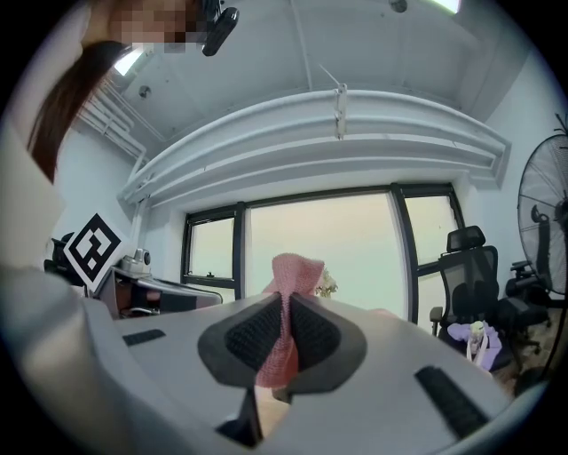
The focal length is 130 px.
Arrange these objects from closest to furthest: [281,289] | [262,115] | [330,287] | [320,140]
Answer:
[281,289] < [330,287] < [262,115] < [320,140]

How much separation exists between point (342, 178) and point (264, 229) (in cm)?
95.0

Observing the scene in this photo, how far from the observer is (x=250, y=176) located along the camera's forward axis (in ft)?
4.087

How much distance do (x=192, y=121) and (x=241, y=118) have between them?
1888 mm

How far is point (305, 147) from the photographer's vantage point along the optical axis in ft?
3.467

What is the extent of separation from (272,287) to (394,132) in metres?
1.380

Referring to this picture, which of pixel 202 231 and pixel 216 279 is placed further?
pixel 202 231

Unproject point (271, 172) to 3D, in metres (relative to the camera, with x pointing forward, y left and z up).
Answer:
(1.193, 0.135, 0.508)

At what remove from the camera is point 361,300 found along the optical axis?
105.4 cm

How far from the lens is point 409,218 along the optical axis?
3.386 feet

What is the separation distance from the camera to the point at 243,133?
0.863 m

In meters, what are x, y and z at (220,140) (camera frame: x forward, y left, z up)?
(0.882, 0.508, 0.676)

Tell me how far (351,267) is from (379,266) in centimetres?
27.7

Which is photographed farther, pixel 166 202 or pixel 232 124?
pixel 166 202

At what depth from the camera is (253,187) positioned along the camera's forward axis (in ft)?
4.051

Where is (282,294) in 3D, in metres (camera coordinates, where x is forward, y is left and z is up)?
(0.104, 0.003, -0.056)

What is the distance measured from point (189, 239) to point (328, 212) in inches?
72.94

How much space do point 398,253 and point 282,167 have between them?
1.379m

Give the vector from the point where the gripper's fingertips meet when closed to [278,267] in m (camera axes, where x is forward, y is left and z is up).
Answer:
(0.009, 0.000, 0.017)

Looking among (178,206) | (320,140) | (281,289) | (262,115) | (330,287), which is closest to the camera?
(281,289)

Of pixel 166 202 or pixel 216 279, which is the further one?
pixel 166 202

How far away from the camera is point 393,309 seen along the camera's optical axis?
938 millimetres

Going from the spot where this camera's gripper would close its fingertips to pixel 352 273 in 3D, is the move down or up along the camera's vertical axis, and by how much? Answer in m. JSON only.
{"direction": "down", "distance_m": 0.373}

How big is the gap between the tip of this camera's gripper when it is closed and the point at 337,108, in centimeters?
107.1

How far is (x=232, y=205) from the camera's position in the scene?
1.562m

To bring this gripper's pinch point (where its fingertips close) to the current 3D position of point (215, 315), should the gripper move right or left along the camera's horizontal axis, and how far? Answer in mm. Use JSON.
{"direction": "left", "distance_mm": 31}

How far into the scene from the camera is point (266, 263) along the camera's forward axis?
138.3cm
